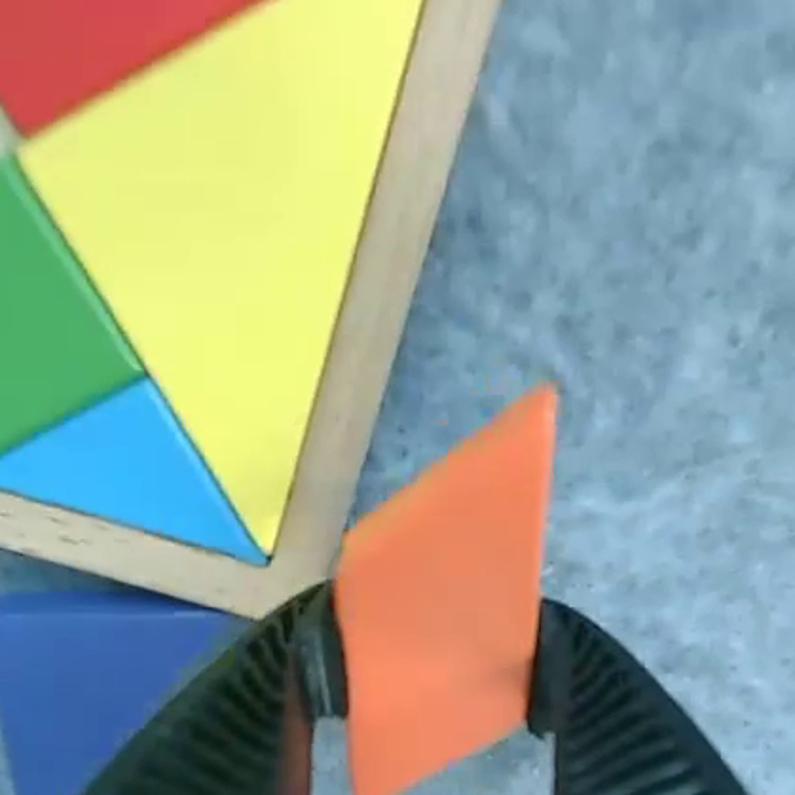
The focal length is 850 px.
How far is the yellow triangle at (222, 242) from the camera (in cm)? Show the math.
Physical span ≈ 4.5 cm
Endpoints: (38, 193), (346, 276)
Span in the image = √((346 − 38)² + (276 − 193)²) = 319 px
Depth = focal length × physical span / span in the image = 850 × 4.5 / 319 = 12.0 cm
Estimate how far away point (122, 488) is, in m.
0.138
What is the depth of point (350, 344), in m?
0.132
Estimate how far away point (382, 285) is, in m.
0.129
